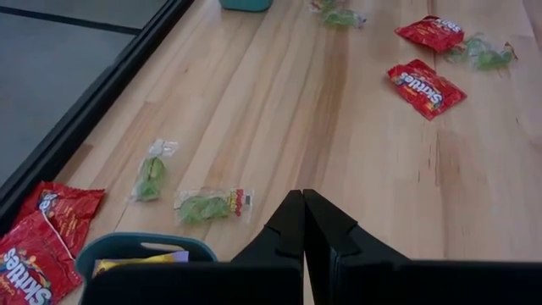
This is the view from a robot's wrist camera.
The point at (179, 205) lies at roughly 26.5 centimetres from the camera.
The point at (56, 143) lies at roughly 29.2 centimetres from the camera.
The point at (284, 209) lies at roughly 8.5 centimetres from the camera.
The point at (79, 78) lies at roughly 158.6 centimetres from the camera.
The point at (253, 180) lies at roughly 28.0 centimetres from the camera.
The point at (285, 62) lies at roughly 37.4 centimetres from the camera.
